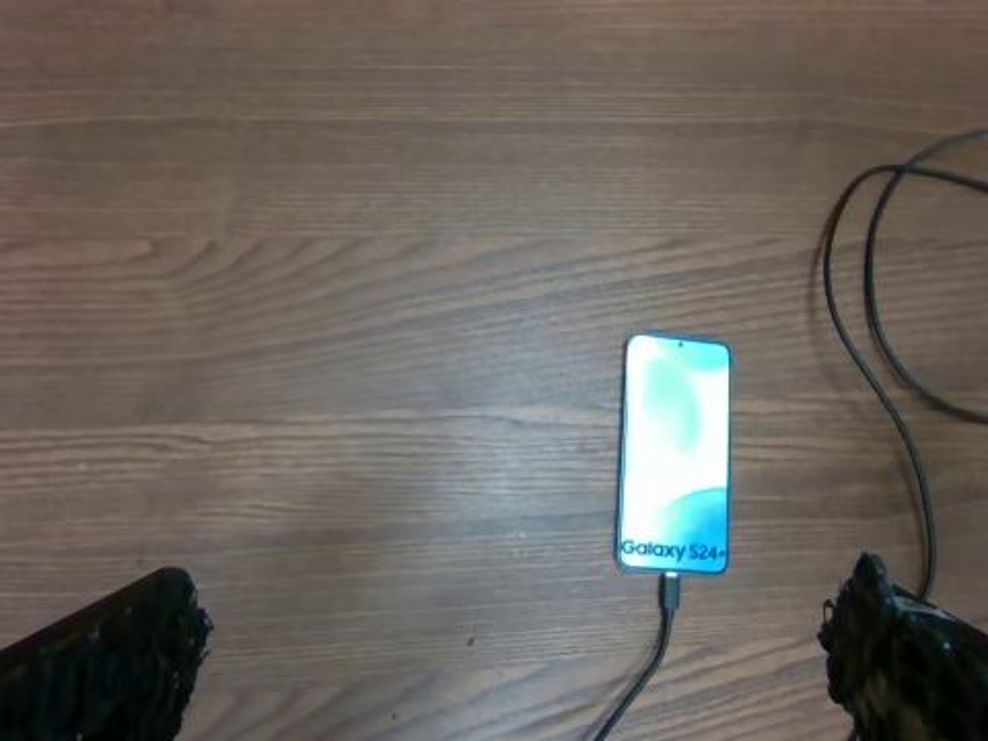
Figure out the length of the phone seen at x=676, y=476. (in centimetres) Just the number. 15.7
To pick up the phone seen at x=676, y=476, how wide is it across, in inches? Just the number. 2.9
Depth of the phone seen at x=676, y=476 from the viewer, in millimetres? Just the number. 449
